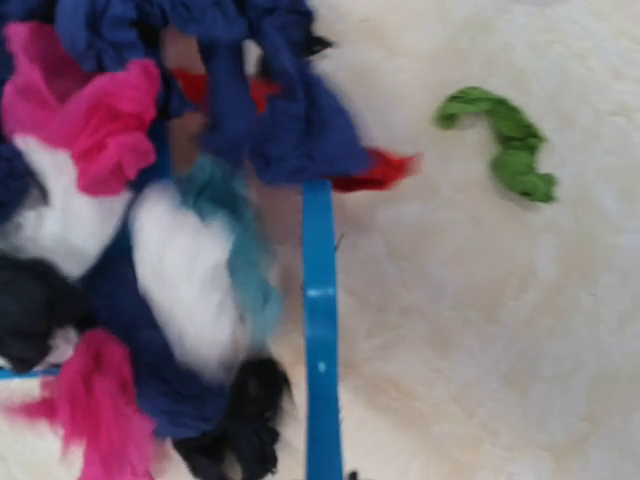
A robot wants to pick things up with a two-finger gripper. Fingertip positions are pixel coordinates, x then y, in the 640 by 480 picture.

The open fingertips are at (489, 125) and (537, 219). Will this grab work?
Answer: No

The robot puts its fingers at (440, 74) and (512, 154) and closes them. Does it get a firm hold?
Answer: No

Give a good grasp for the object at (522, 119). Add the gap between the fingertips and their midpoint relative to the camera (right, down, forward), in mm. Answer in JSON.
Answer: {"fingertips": [[443, 84], [549, 213]], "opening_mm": 88, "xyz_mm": [95, -46, 252]}

